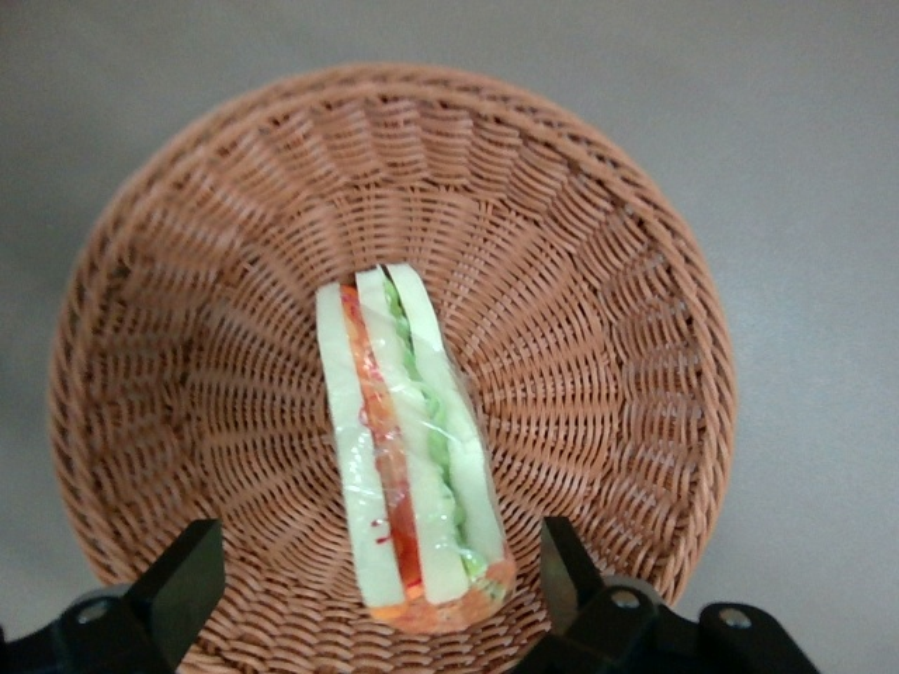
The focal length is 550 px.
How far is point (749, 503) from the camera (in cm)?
29.2
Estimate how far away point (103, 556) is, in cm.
23.4
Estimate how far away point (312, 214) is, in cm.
26.2
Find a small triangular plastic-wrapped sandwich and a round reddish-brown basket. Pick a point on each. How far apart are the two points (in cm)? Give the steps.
Small triangular plastic-wrapped sandwich: pixel (431, 558), depth ~ 16.8 cm
Round reddish-brown basket: pixel (566, 277), depth ~ 26.7 cm
Gap in the image plane ~ 11.7 cm
Depth gap = 26.7 - 16.8 = 9.9 cm
Straight-line distance = sqrt(gap in the image plane**2 + depth gap**2) = sqrt(11.7**2 + 9.9**2) = 15.3 cm
